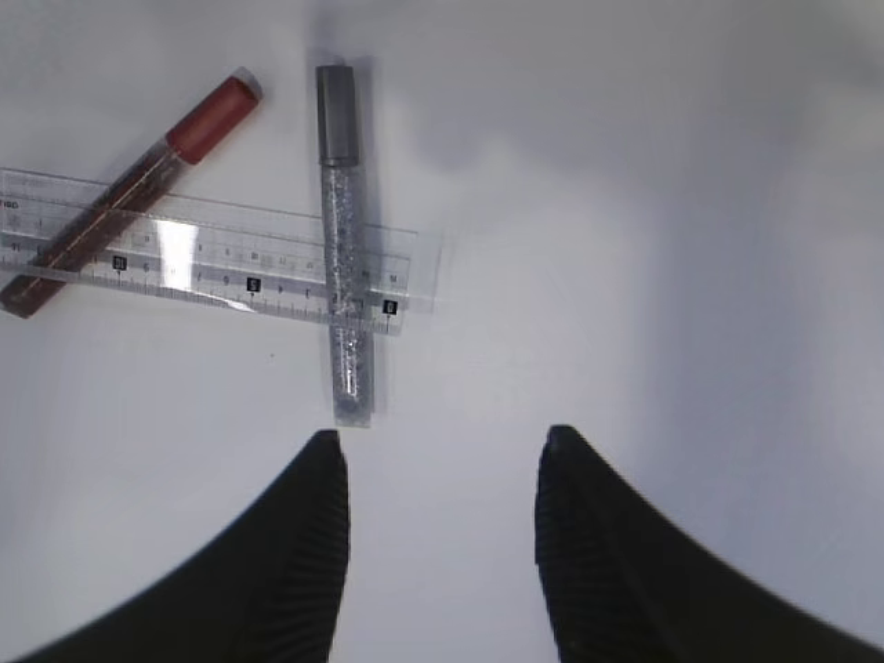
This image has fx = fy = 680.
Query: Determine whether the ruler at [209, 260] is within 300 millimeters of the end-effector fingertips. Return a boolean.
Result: true
